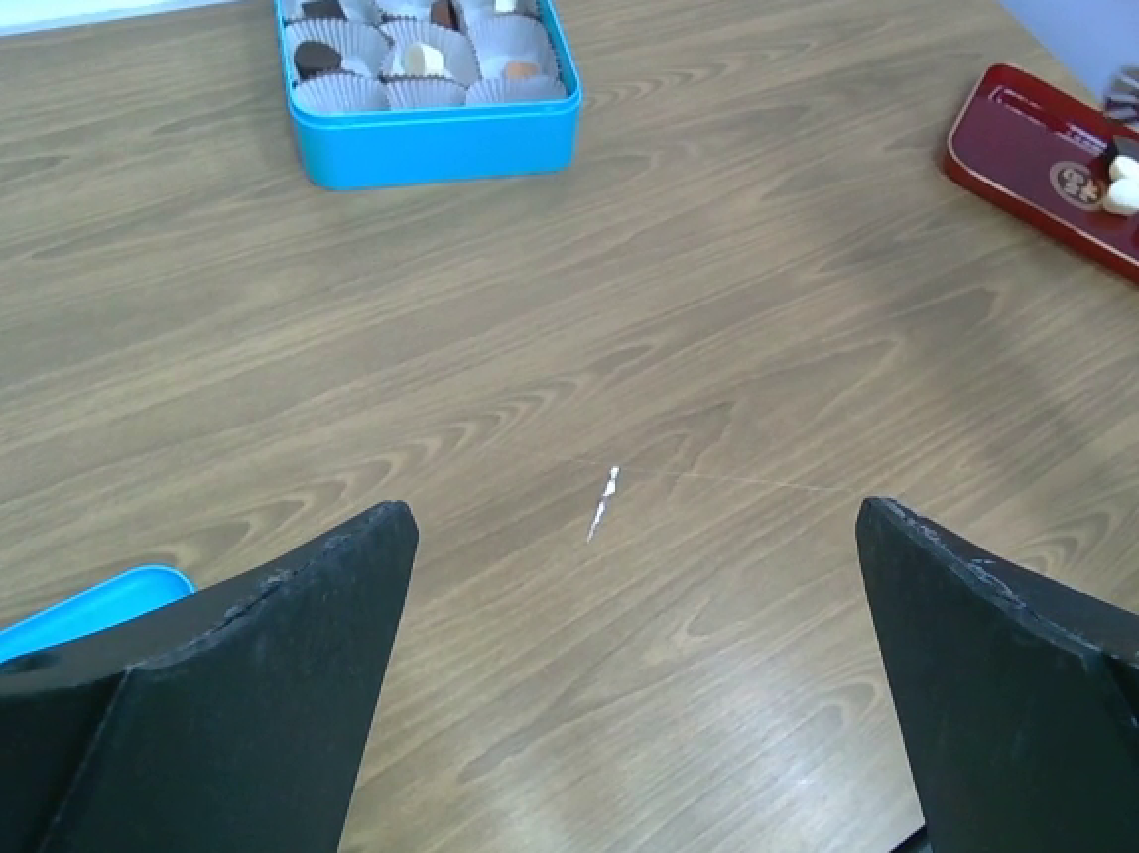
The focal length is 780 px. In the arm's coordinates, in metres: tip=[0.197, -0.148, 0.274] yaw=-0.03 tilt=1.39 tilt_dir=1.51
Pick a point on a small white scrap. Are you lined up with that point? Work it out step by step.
Small white scrap: at (610, 488)
Spot straight below the gripper: (543, 723)
Error right in the image ≈ 0.031 m
Error up in the image ≈ 0.130 m
Image right, in the arm's axes = (cos(yaw), sin(yaw)) = (cos(-0.03), sin(-0.03)) = (1.000, -0.030)
Image up, in the arm's axes = (-sin(yaw), cos(yaw)) = (0.030, 1.000)
Move = error right × image right + error up × image up = 0.031 × (1.000, -0.030) + 0.130 × (0.030, 1.000) = (0.035, 0.129) m
Target = tip + move = (0.197, -0.148) + (0.035, 0.129) = (0.232, -0.019) m
Distance to move = √(0.035² + 0.129²) = 0.134 m
Lined up (within 0.02 m)? 0.134 ≥ 0.02, so no
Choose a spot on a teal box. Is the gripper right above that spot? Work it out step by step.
Teal box: at (407, 147)
Spot straight below the gripper: (543, 723)
Error right in the image ≈ -0.110 m
Error up in the image ≈ 0.339 m
Image right, in the arm's axes = (cos(yaw), sin(yaw)) = (cos(-0.03), sin(-0.03)) = (1.000, -0.030)
Image up, in the arm's axes = (-sin(yaw), cos(yaw)) = (0.030, 1.000)
Move = error right × image right + error up × image up = -0.110 × (1.000, -0.030) + 0.339 × (0.030, 1.000) = (-0.100, 0.342) m
Target = tip + move = (0.197, -0.148) + (-0.100, 0.342) = (0.097, 0.194) m
Distance to move = √((-0.100)² + 0.342²) = 0.356 m
Lined up (within 0.02 m)? 0.356 ≥ 0.02, so no
